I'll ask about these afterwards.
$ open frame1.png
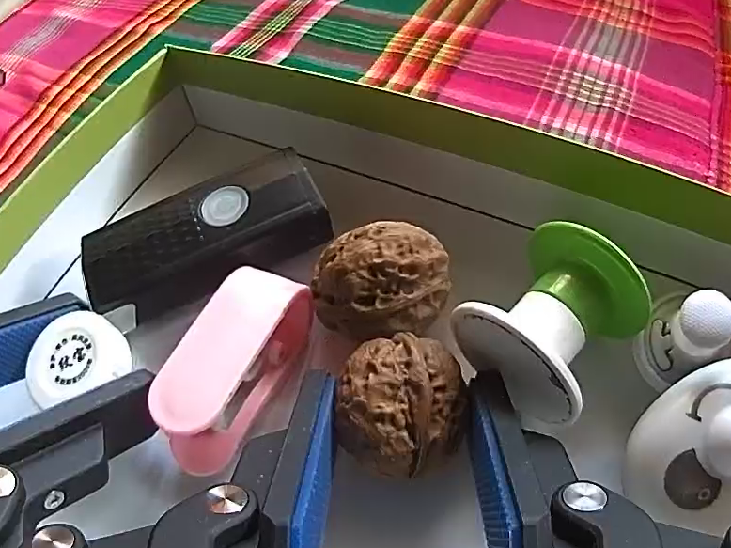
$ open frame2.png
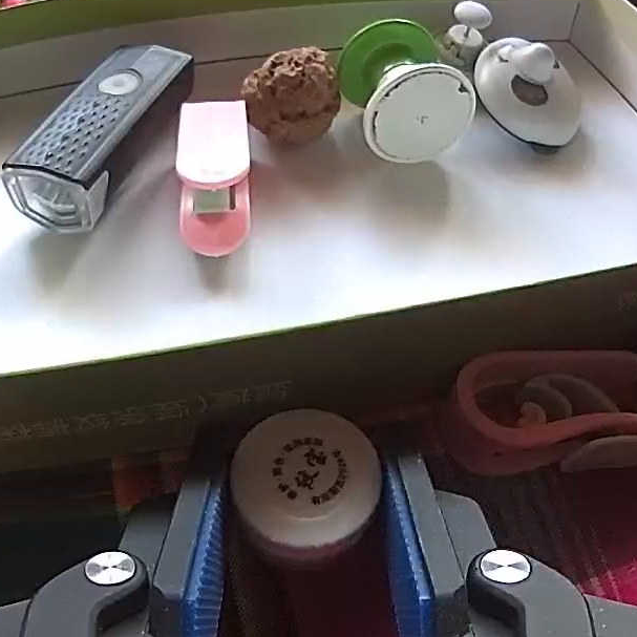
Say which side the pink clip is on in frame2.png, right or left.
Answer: Left
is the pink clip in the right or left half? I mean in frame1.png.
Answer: Left
